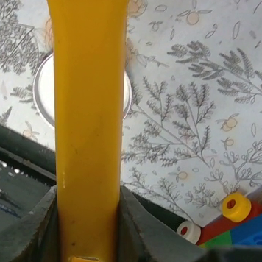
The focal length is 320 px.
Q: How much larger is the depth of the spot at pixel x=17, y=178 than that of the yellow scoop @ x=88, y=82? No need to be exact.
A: 232 mm
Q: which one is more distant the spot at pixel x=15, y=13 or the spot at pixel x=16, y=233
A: the spot at pixel x=15, y=13
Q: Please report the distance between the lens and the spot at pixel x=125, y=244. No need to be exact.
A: 94 mm
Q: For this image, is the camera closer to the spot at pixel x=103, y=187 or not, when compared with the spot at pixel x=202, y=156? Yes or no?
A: yes
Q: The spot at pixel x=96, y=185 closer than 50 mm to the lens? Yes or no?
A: no
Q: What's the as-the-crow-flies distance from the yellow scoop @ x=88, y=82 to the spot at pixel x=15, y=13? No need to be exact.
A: 192 mm
